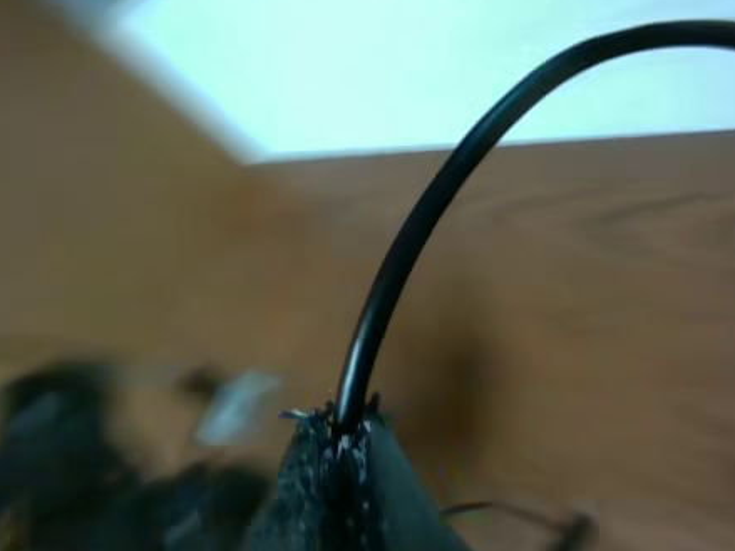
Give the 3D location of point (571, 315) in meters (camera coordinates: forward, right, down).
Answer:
(0.487, 0.176, 0.035)

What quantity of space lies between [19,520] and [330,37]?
0.531 meters

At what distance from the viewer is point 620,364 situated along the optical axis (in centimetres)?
44.3

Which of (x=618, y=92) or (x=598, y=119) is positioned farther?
(x=598, y=119)

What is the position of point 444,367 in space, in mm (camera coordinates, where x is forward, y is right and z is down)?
(540, 74, 90)

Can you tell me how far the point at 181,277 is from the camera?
39.00 inches

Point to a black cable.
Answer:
(385, 282)

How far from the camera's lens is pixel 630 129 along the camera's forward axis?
1.733 feet

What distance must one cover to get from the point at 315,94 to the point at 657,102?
1.338 feet

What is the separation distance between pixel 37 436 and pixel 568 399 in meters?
0.381

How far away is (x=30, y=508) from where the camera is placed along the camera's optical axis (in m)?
0.286

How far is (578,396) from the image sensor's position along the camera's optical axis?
449 millimetres

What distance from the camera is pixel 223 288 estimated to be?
34.41 inches

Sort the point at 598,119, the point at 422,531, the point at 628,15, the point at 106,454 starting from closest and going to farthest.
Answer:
the point at 422,531 < the point at 106,454 < the point at 628,15 < the point at 598,119

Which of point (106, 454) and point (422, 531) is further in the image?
point (106, 454)

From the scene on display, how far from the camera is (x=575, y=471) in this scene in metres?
0.423

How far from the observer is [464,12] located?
484 mm

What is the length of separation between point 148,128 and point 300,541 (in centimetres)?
96.9
